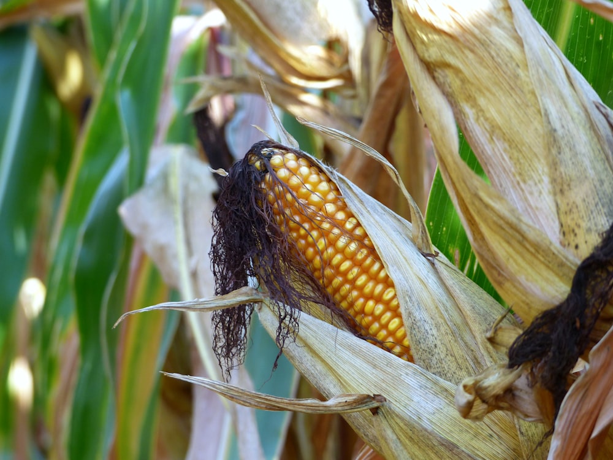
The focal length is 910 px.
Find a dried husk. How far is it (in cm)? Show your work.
Location: (424, 314)
Opposite edges: (314, 123), (502, 457)
Size in pixels = √((502 - 314)² + (457 - 123)²) = 383 px
Physical size ≈ 16.6 cm
Distance = focal length × physical size / size in pixels = 910 × 16.6 / 383 = 39.4 cm
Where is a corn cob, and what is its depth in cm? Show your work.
Location: (296, 253)
Opposite edges: (228, 170), (409, 360)
Size in pixels = √((409 - 228)² + (360 - 170)²) = 262 px
Physical size ≈ 11.7 cm
Distance = focal length × physical size / size in pixels = 910 × 11.7 / 262 = 40.6 cm
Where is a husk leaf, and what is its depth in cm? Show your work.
Location: (285, 402)
Opposite edges: (162, 372), (377, 407)
Size in pixels = √((377 - 162)² + (407 - 372)²) = 218 px
Physical size ≈ 9.1 cm
Distance = focal length × physical size / size in pixels = 910 × 9.1 / 218 = 38.0 cm
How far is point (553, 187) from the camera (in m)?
0.367
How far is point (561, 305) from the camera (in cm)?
35.1
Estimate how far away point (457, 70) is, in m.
0.382
